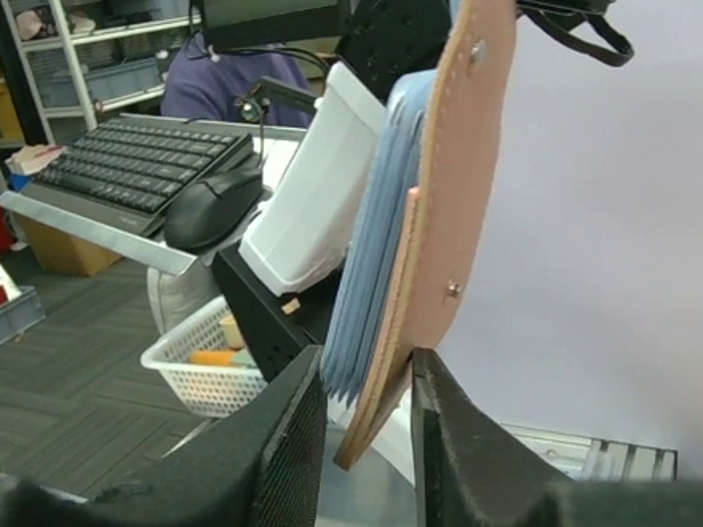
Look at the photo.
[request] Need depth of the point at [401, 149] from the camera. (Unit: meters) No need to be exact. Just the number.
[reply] 0.13
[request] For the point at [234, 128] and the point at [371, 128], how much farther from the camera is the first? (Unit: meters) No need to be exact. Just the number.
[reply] 0.32
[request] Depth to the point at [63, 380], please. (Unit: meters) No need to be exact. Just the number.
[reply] 2.95
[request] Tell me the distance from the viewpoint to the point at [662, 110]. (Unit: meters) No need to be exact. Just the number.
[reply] 0.60
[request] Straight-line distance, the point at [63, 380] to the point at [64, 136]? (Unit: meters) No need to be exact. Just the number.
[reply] 1.95
